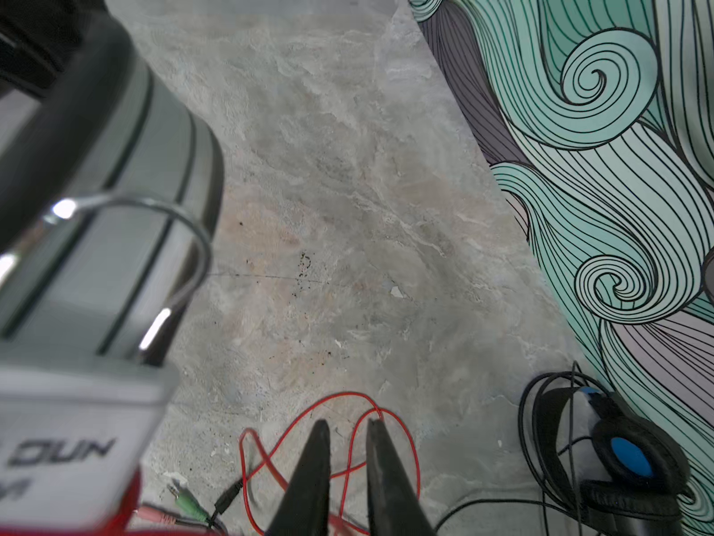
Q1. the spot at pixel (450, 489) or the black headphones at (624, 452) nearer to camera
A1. spot at pixel (450, 489)

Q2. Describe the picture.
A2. A wrist or hand-held camera looks down at a grey stone-like surface with a red cable, black headphones with blue accents, a blurry grey and white object at the left, and a wavy teal patterned surface at the right.

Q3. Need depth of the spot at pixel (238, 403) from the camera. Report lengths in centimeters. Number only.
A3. 32.6

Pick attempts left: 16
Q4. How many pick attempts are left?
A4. 16 pick attempts

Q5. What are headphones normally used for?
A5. They are used for listening to audio privately.

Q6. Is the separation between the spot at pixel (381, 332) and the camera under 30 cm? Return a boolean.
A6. False

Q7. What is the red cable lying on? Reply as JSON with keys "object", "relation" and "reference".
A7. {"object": "red cable", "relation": "on", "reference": "grey stone-like surface"}

